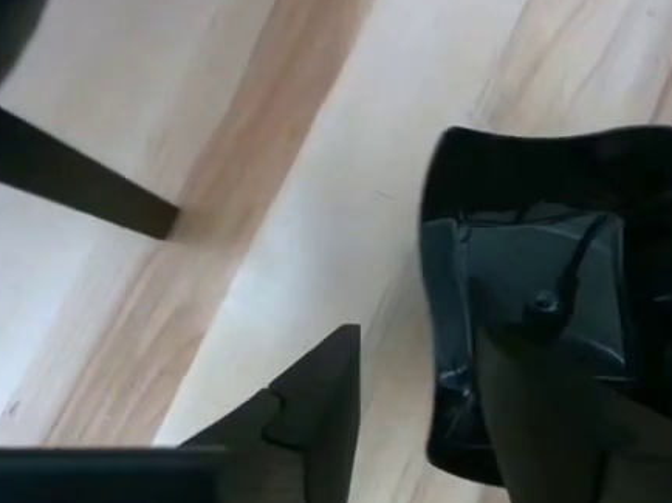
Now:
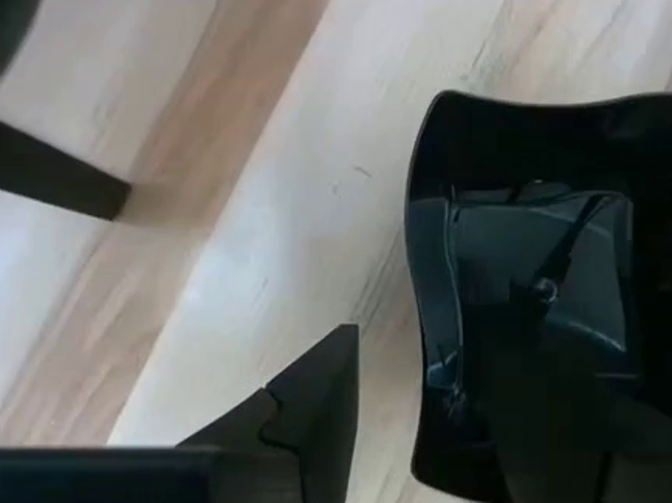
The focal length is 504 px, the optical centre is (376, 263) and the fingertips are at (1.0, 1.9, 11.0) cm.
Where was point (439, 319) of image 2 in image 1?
[449, 329]
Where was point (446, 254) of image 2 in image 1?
[455, 270]
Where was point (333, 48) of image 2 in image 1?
[356, 89]
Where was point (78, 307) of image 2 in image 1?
[132, 315]
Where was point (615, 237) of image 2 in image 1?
[612, 252]
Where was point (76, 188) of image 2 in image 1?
[130, 208]
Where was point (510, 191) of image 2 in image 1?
[516, 211]
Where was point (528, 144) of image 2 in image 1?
[524, 172]
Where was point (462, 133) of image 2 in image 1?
[467, 164]
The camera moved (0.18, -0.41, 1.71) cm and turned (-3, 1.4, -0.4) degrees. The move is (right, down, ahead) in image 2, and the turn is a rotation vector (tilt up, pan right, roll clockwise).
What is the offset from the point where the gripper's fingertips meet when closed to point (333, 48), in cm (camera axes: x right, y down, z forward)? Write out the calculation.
Same point in image 1: (356, 89)
Lens distortion: small
Without the rotation = (356, 89) rotated by (3, -1.4, 0.4) degrees = (344, 58)
Disparity in x = 344 - 333 = 11 px
Pixels from centre = 344 - 376 = -32 px
Depth = (focal length × move right - pixels from centre × move ahead) / disparity = (504 × 0.18 - (-32) × 1.71) / 11 = (90.72 - (-54.72)) / 11 = 145.44 / 11 = 13.2 cm
Right of the camera = (x - centre x) × depth / focal length = (333 - 376) × 13.2 / 504 = -1.1 cm
Down from the camera = (y - centre y) × depth / focal length = (48 - 263) × 13.2 / 504 = -5.6 cm
From the fingertips = (right, down, depth) - fingertips = (-1.1, -5.6, 13.2) - (1.0, 1.9, 11.0) = (-2.1, -7.5, 2.2) cm
Between the fingers? no
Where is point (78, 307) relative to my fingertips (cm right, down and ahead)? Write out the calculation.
Same point in image 1: (132, 315)
Lens distortion: small
Without the rotation = (132, 315) rotated by (3, -1.4, 0.4) degrees = (117, 287)
Disparity in x = 117 - 78 = 39 px
Pixels from centre = 117 - 376 = -259 px
Depth = (focal length × move right - pixels from centre × move ahead) / disparity = (504 × 0.18 - (-259) × 1.71) / 39 = (90.72 - (-442.89)) / 39 = 533.61 / 39 = 13.7 cm
Right of the camera = (x - centre x) × depth / focal length = (78 - 376) × 13.7 / 504 = -8.1 cm
Down from the camera = (y - centre y) × depth / focal length = (307 - 263) × 13.7 / 504 = 1.2 cm
From the fingertips = (right, down, depth) - fingertips = (-8.1, 1.2, 13.7) - (1.0, 1.9, 11.0) = (-9.1, -0.7, 2.7) cm
Between the fingers? no
